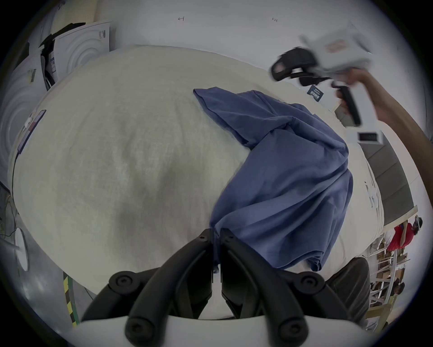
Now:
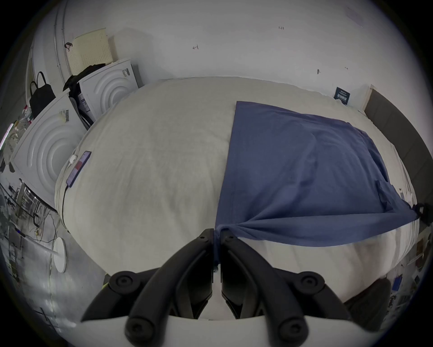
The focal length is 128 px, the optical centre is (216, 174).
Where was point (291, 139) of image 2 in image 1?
[270, 108]
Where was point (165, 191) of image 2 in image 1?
[116, 138]
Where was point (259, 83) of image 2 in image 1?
[237, 62]
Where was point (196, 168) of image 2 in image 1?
[161, 114]
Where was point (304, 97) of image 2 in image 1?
[280, 84]
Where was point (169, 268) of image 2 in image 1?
on the gripper
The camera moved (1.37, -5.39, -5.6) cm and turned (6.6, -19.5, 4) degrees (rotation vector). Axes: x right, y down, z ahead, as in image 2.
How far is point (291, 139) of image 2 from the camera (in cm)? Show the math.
In image 1: (270, 108)
Lens distortion: too large to triangulate
Estimated depth ≈ 27.8 cm
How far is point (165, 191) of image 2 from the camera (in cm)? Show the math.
In image 1: (116, 138)
Lens distortion: too large to triangulate
Estimated depth ≈ 22.9 cm
